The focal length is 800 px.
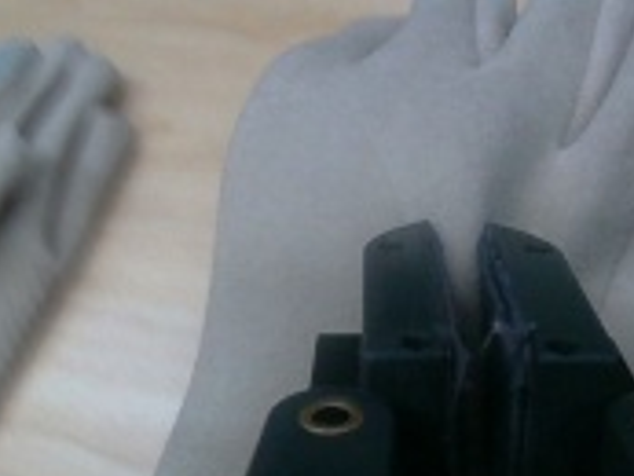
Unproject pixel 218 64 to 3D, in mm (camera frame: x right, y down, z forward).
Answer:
(-35, -62, 289)

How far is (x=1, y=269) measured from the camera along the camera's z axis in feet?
0.73

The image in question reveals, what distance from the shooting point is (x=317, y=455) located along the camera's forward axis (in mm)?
65

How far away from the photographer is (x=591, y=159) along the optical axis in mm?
122

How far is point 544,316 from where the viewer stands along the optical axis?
0.251 feet

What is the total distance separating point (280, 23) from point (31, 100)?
9.4 centimetres

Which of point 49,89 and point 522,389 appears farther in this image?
point 49,89

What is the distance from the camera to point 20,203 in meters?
0.23

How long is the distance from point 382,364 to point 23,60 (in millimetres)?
238

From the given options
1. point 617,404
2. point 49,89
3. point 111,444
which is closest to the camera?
point 617,404

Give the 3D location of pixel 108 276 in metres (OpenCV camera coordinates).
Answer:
(-0.059, 0.011, 0.233)

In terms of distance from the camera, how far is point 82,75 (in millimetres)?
272

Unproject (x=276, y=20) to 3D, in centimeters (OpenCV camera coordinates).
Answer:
(-1.4, -8.1, 30.2)

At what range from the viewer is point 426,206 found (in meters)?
0.10

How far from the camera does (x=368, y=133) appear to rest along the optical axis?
0.11 meters

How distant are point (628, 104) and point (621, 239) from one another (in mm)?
34

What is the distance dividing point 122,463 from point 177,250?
2.57 inches

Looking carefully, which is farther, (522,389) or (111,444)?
(111,444)

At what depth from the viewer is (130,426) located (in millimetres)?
201

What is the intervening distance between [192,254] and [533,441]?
17.3 centimetres

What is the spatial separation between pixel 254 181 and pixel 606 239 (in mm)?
52

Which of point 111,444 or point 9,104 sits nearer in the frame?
point 111,444

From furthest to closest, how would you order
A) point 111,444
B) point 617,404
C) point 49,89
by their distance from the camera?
point 49,89 > point 111,444 > point 617,404
